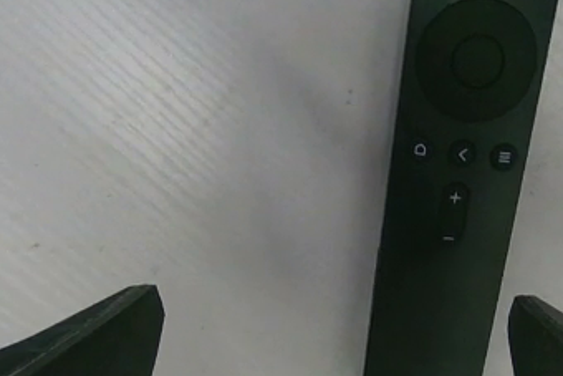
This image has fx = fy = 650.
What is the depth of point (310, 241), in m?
0.206
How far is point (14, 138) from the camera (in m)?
0.194
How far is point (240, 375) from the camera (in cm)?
22.4
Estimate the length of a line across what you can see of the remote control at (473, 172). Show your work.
Actual size: about 3.7 cm
Opposite edges: (391, 161), (521, 179)
Size in pixels = sqrt((521 - 391)^2 + (179 - 161)^2) = 131 px
